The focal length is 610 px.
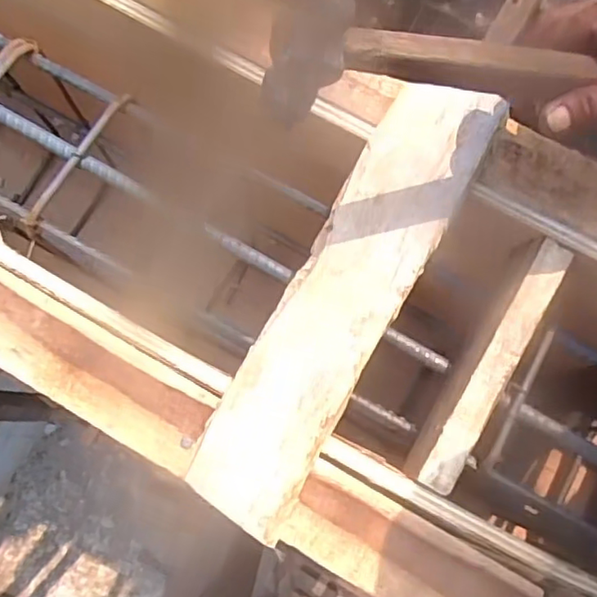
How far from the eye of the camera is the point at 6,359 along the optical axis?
0.421 m

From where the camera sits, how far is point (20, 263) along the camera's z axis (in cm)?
44.1

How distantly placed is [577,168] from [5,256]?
0.425 meters

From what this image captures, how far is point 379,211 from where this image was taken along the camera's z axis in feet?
1.390

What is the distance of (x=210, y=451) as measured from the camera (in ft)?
1.263

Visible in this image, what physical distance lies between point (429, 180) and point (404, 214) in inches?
1.31

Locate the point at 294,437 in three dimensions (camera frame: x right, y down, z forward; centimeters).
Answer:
(-0.3, 8.9, 39.2)

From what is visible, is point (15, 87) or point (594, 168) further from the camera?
point (15, 87)

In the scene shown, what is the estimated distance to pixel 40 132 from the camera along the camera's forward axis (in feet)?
1.677

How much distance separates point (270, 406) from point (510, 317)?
0.587ft

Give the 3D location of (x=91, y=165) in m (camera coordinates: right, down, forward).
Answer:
(-0.173, -0.111, 0.507)

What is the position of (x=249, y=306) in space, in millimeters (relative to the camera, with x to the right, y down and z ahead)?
(-66, 10, 820)

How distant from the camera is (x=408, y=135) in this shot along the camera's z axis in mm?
436

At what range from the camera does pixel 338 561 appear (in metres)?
0.393

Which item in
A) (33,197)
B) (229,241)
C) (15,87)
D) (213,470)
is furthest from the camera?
(33,197)

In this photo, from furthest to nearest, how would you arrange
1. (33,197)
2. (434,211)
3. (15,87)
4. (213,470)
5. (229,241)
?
(33,197)
(15,87)
(229,241)
(434,211)
(213,470)

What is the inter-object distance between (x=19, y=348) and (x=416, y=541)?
29.9cm

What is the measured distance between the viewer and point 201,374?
42.2cm

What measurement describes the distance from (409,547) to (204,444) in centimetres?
14.9

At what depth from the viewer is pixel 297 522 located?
397 mm

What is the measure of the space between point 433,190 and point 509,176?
67 mm

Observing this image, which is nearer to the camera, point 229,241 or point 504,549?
point 504,549

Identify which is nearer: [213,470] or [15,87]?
[213,470]
